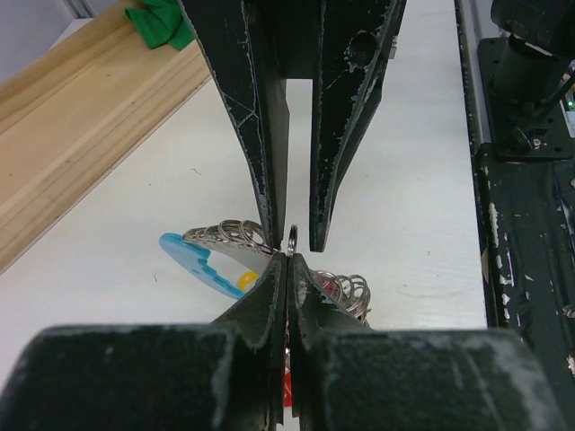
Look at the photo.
**How far away from the viewer does the surface at (x=32, y=140) sit? [centimetres] Tell me briefly.**
Roughly 49.2cm.

**Identify the one closer to the camera: the surface at (x=521, y=112) or the surface at (x=116, y=18). Tell me briefly.**
The surface at (x=521, y=112) is closer.

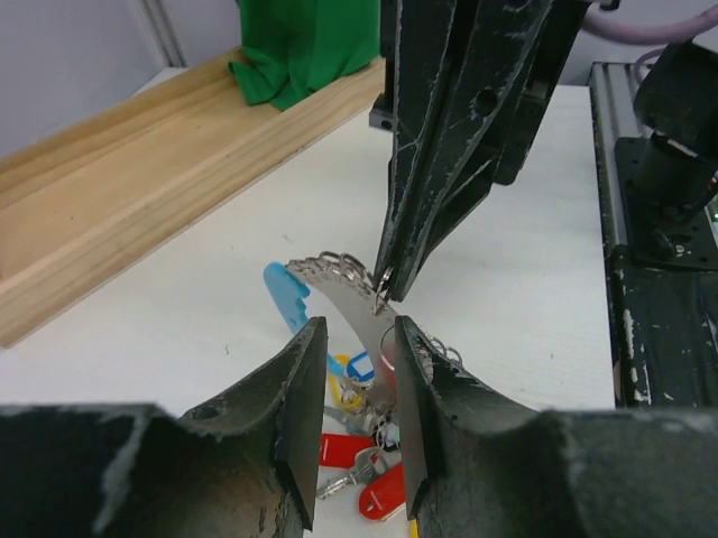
**How far away from the viewer does the surface at (x=385, y=482) sit? [centimetres] Tell me briefly.**
Roughly 28.1cm.

**Identify the one closer to the camera: the surface at (x=360, y=98) or the surface at (x=506, y=414). Tell me briefly.**
The surface at (x=506, y=414) is closer.

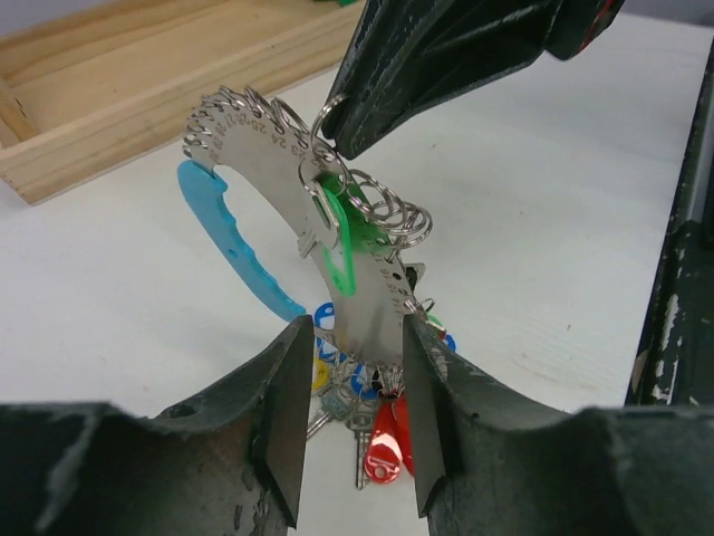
**How far away from the viewer does the surface at (x=411, y=321) sit? [centimetres] Tell me briefly.**
Roughly 13.5cm.

**Identify the one closer to the camera: the surface at (x=27, y=18) or the surface at (x=694, y=278). Tell me briefly.**
The surface at (x=694, y=278) is closer.

